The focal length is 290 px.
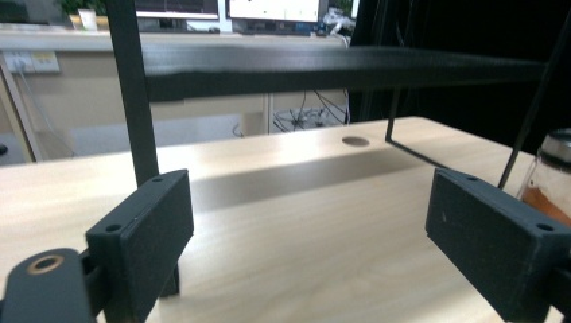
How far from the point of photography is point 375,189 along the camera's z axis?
40.7cm

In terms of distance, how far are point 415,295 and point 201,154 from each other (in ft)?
1.212

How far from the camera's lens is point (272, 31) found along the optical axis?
6.174ft

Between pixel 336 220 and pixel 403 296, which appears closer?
pixel 403 296

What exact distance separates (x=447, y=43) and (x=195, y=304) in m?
1.350

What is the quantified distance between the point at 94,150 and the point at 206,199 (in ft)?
4.540

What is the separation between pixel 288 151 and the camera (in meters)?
0.514

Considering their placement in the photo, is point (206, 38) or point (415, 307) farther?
point (206, 38)

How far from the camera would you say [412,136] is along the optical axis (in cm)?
62.5

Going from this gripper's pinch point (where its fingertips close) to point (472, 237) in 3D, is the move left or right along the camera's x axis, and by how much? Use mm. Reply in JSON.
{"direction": "right", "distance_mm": 43}

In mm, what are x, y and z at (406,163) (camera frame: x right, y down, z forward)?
(204, 2, 494)

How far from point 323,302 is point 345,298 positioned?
0.74 inches

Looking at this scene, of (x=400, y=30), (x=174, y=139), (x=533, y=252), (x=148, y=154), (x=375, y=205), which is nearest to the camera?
(x=533, y=252)

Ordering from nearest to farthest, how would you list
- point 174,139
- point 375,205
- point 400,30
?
point 375,205 < point 400,30 < point 174,139

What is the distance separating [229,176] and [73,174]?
0.214 m

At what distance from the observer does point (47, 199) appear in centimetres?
34.3

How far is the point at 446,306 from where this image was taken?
0.234 m

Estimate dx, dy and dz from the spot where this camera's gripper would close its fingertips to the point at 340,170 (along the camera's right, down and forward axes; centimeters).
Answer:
(7.6, 0.5, 34.2)

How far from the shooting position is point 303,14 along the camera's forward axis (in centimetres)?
192.5

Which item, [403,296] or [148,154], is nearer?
[148,154]

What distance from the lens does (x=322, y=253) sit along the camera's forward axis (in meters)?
0.284

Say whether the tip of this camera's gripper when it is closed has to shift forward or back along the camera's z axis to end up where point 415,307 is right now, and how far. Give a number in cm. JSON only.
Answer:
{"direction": "forward", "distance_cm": 11.8}

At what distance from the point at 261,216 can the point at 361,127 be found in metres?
0.415

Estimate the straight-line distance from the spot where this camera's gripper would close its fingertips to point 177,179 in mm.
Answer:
49

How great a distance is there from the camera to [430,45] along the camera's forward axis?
1.248 metres

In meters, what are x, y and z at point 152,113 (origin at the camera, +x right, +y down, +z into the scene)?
(-0.665, -0.246, 1.468)

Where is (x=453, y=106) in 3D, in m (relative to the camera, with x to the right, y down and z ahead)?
(0.639, -0.212, 1.108)
